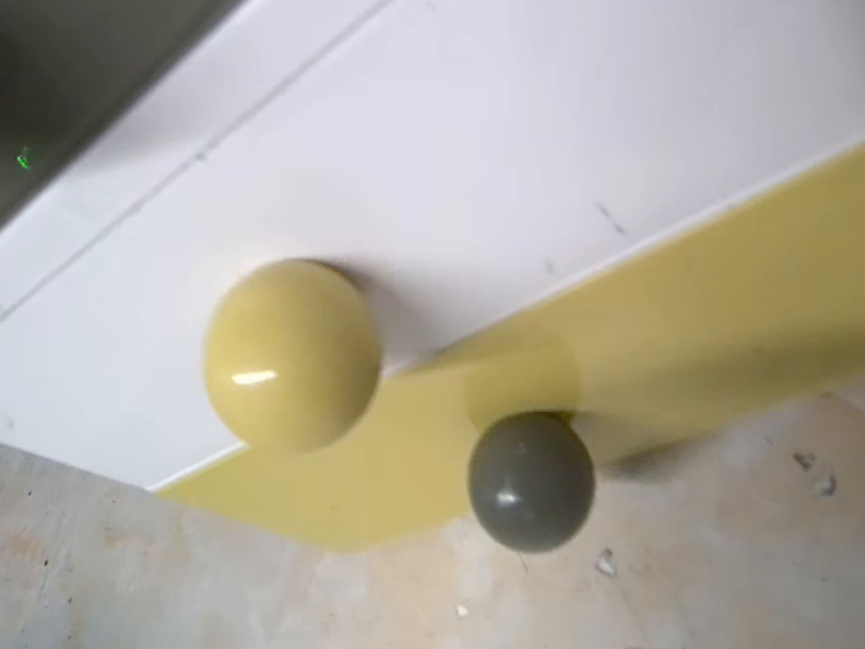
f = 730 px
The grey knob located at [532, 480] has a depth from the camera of 0.15m.
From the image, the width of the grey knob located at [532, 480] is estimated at 0.03m.
